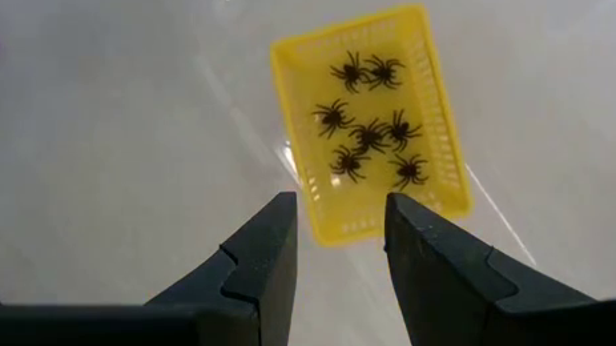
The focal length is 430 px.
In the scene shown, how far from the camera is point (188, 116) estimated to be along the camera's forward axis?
37.3cm

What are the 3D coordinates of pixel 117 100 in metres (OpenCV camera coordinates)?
(-0.168, -0.064, 0.379)

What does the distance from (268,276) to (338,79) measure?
0.989ft

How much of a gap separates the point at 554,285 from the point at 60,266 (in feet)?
1.416

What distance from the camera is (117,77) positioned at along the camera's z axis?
377mm

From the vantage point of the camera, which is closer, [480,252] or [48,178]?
[480,252]

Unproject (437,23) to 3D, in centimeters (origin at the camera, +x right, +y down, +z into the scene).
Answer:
(10.5, -12.1, 34.3)

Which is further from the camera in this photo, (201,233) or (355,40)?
(201,233)

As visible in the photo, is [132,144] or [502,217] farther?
[132,144]

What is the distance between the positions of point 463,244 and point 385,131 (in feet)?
0.917

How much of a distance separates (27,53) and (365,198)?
329mm

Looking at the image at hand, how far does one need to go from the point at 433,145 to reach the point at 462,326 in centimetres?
28.7

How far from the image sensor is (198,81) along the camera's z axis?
1.212 ft

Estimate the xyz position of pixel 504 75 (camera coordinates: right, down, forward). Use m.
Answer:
(0.158, -0.079, 0.342)

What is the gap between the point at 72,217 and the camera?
1.294ft

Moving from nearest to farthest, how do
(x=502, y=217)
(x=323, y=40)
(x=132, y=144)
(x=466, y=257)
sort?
(x=466, y=257) → (x=323, y=40) → (x=502, y=217) → (x=132, y=144)

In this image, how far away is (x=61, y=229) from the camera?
397 mm

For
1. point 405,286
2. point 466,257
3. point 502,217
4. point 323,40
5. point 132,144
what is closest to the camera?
point 466,257

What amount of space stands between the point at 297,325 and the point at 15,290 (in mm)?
265

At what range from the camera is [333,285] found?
0.375 m

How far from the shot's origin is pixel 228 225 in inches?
14.92

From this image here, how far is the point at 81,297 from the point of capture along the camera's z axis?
0.401 metres

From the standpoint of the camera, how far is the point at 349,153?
0.357 m
